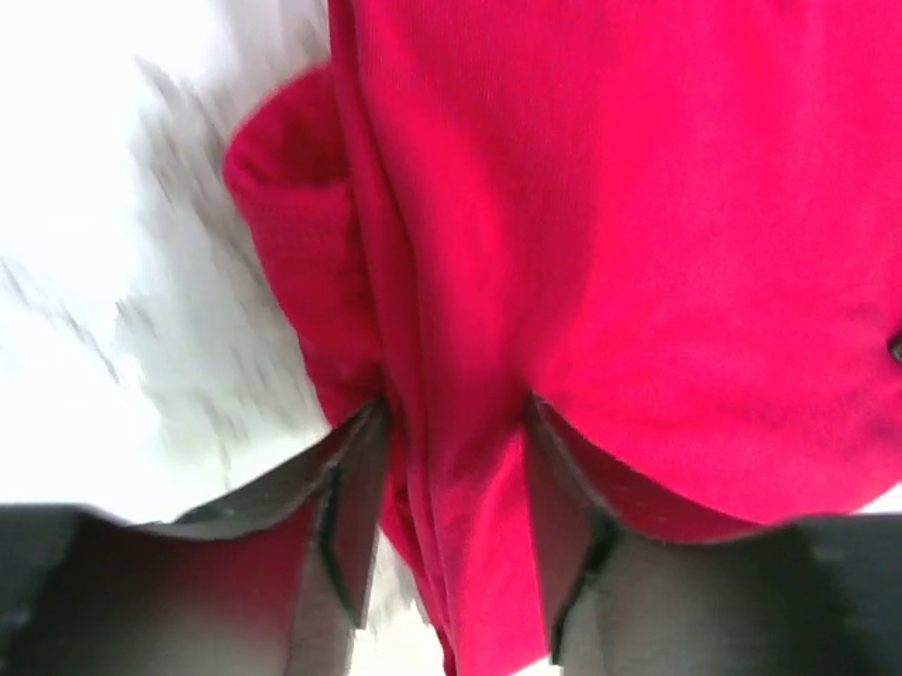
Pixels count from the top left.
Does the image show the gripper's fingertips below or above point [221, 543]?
above
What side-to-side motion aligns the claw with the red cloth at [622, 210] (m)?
right: 0.04
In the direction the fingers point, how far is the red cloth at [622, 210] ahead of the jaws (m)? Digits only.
0.03
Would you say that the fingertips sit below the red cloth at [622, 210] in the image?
yes
